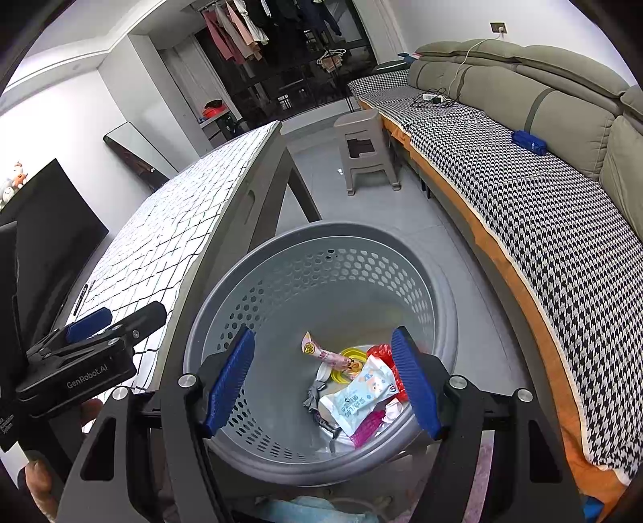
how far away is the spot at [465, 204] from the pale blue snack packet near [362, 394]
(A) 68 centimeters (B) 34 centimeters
(A) 68 centimeters
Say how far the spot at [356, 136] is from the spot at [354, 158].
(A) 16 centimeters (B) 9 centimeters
(A) 16 centimeters
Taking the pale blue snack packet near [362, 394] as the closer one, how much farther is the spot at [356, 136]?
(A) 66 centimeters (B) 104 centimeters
(B) 104 centimeters
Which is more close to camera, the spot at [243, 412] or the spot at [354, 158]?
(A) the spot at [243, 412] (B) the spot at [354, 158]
(A) the spot at [243, 412]
